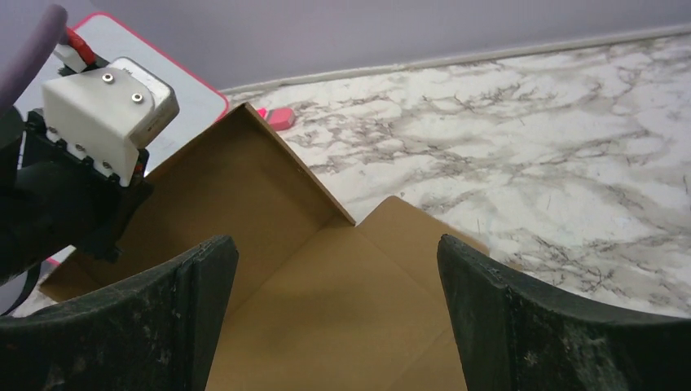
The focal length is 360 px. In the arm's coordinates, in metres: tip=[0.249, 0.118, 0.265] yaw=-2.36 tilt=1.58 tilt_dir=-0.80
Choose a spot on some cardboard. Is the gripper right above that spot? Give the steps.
Cardboard: pixel (336, 325)
Where the gripper would land: (428, 377)
Error right in the image ~ -0.088 m
Error up in the image ~ 0.059 m
Image right, in the arm's axes = (cos(yaw), sin(yaw)) = (cos(-2.36), sin(-2.36)) = (-0.710, -0.704)
Image up, in the arm's axes = (-sin(yaw), cos(yaw)) = (0.704, -0.710)
Move = error right * image right + error up * image up = -0.088 * (-0.710, -0.704) + 0.059 * (0.704, -0.710) = (0.104, 0.020) m
Goal = tip + move = (0.249, 0.118) + (0.104, 0.020) = (0.353, 0.138) m
Length of the move = sqrt(0.104**2 + 0.020**2) = 0.106 m
Lined up (within 0.02 m)? 0.106 >= 0.02, so no
